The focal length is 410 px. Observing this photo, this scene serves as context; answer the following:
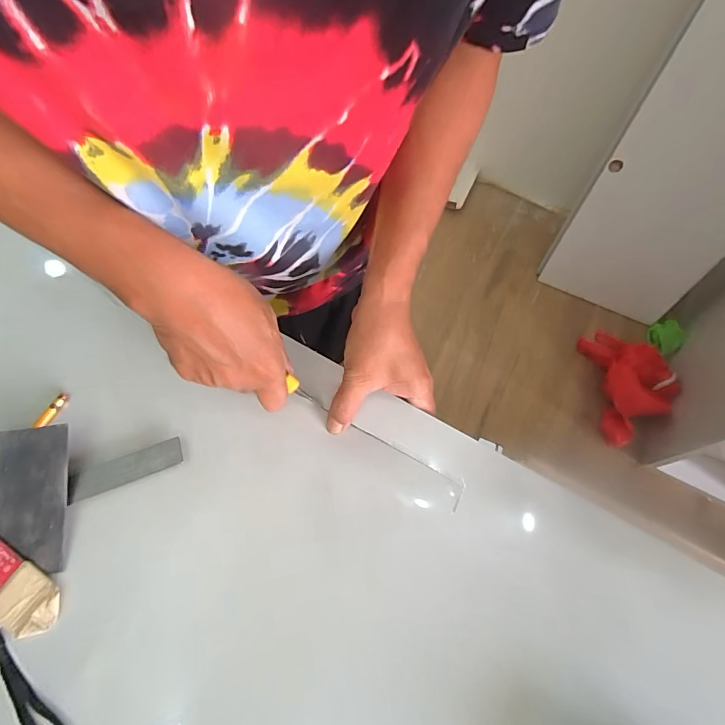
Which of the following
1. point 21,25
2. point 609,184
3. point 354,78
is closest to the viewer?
point 21,25

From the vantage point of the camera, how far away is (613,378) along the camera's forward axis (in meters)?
1.219

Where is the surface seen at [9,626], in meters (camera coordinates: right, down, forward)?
(-0.250, 0.187, 0.292)

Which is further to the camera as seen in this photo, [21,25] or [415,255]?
[415,255]

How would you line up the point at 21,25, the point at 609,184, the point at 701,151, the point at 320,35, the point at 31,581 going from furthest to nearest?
the point at 609,184 > the point at 701,151 > the point at 31,581 > the point at 320,35 > the point at 21,25

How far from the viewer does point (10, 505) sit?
0.323 metres

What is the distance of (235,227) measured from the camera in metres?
0.298

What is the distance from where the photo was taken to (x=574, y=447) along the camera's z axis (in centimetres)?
121.2

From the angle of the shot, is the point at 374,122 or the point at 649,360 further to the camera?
the point at 649,360

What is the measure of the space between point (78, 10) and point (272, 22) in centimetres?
7.5

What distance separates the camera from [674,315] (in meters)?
1.330

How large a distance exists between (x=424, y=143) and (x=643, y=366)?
49.00 inches

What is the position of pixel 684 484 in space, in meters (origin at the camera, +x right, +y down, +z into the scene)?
(0.905, 0.344, 1.159)

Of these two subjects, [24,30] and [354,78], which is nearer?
[24,30]

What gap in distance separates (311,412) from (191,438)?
0.104m

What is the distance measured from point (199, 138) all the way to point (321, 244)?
146 mm

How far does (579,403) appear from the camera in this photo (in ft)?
4.136

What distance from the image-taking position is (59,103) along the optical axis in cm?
19.4

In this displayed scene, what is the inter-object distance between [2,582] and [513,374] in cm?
126.3

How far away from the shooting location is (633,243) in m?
1.250

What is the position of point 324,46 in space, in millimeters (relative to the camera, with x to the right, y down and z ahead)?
(-18, -154, 200)

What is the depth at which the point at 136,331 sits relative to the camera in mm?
372

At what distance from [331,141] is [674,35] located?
1.090 metres
